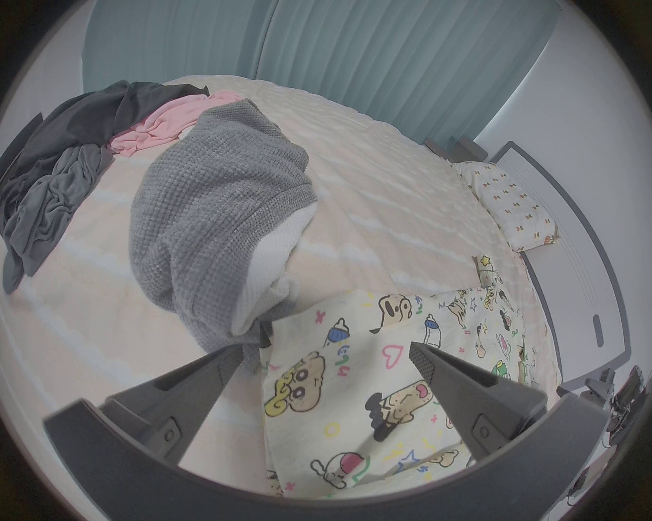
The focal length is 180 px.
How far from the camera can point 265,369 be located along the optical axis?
0.344ft

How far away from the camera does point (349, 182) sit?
0.906ft

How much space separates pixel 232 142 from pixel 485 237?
0.67m

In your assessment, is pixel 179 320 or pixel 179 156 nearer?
pixel 179 156

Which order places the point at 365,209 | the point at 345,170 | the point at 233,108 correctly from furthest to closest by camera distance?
the point at 345,170
the point at 365,209
the point at 233,108

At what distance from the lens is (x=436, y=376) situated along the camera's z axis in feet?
0.21

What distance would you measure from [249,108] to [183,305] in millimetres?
208

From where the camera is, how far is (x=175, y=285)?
2.76 inches

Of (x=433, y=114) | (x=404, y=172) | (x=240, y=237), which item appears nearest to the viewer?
(x=240, y=237)

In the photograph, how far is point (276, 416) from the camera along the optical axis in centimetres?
8.6

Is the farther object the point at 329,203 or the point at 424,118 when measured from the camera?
the point at 424,118

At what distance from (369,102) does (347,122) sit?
0.74 m

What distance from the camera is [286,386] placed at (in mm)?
99

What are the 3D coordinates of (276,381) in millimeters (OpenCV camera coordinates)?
(-32, 78, 98)

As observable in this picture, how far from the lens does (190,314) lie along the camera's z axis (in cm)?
7.9

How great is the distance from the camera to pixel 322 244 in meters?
0.18

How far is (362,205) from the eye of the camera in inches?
9.87

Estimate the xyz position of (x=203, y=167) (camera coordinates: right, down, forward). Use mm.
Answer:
(-67, -51, 78)

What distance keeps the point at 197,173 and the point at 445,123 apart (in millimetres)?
1730

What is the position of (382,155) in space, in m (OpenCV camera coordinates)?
(0.158, -0.288, 0.424)

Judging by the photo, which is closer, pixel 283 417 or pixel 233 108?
pixel 283 417

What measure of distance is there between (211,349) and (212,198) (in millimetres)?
99

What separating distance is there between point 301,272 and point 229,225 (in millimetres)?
85
